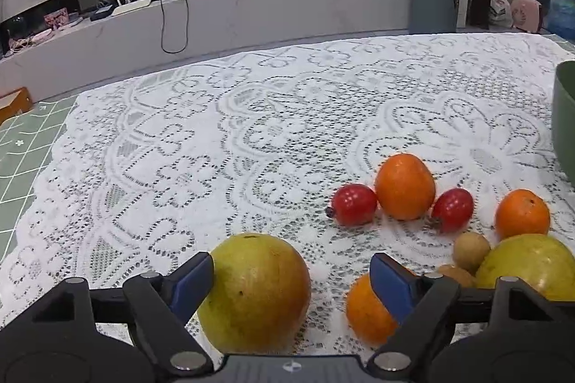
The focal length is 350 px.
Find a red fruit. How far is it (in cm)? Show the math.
Pixel: (353, 203)
Opposite edges: (334, 195), (374, 216)
Span in pixels = sqrt((374 - 334)^2 + (216 - 195)^2) = 45 px
Physical span: about 3.2 cm
Depth = focal length * physical span / span in pixels = 350 * 3.2 / 45 = 24.9 cm
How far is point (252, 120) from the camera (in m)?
0.363
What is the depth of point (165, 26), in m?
1.466
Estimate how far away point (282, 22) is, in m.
1.581
